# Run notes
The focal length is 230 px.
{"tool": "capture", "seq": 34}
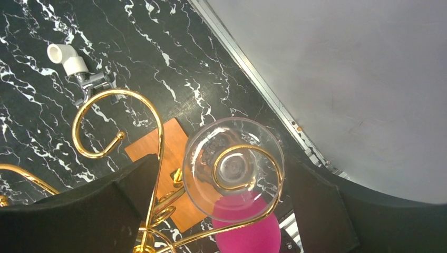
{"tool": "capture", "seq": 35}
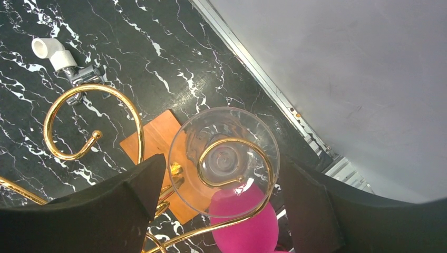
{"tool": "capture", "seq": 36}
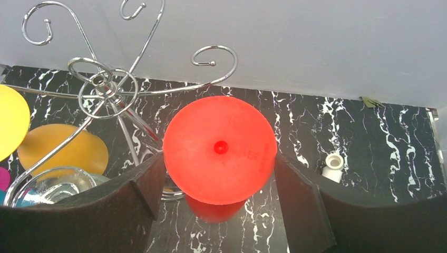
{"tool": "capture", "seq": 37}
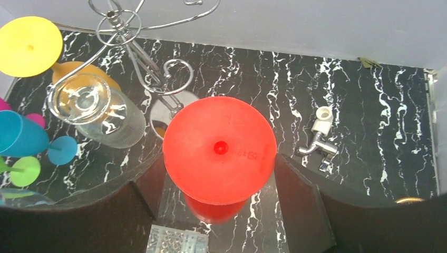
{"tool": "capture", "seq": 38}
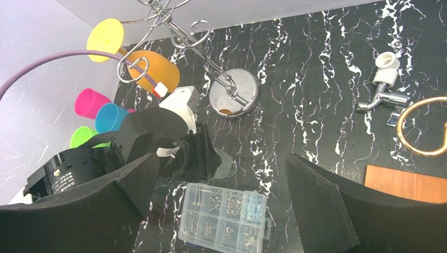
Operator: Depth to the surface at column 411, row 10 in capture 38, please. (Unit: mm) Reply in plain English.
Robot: In camera coordinates, the surface at column 411, row 10 in capture 38 has a depth of 501 mm.
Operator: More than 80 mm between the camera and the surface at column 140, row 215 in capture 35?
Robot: yes
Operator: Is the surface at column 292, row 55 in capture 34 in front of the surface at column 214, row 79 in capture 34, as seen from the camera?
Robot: yes
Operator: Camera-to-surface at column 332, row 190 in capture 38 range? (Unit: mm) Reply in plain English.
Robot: The distance from the camera to the surface at column 332, row 190 in capture 38 is 86 mm.
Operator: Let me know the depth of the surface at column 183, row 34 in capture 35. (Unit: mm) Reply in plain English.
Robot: The z-distance from the camera to the surface at column 183, row 34 in capture 35 is 460 mm.
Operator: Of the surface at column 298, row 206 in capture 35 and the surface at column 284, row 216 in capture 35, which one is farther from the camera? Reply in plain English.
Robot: Out of the surface at column 284, row 216 in capture 35 and the surface at column 298, row 206 in capture 35, the one further from the camera is the surface at column 284, row 216 in capture 35.
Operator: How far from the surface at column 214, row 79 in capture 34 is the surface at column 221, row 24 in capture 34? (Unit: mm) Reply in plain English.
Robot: The surface at column 221, row 24 in capture 34 and the surface at column 214, row 79 in capture 34 are 116 mm apart.
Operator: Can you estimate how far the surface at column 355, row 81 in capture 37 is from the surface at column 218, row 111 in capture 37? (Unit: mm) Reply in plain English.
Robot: Between the surface at column 218, row 111 in capture 37 and the surface at column 355, row 81 in capture 37, the distance is 560 mm.
